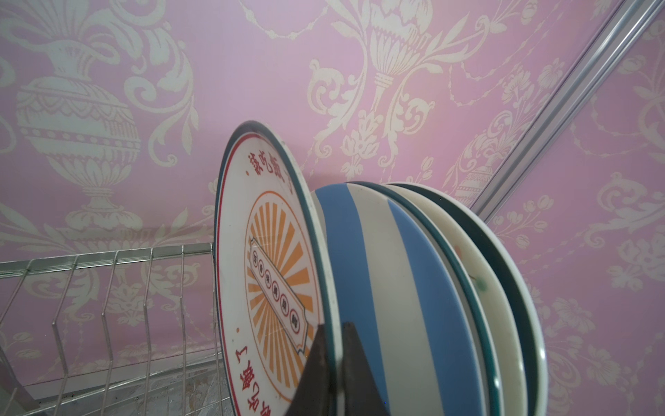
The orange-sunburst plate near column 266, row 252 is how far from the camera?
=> Approximately 15.4 cm
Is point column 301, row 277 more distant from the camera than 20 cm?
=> No
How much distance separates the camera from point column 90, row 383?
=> Approximately 36.9 cm
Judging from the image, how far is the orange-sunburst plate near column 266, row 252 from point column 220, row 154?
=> Approximately 16.0 cm
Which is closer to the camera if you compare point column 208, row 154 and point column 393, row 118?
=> Point column 208, row 154
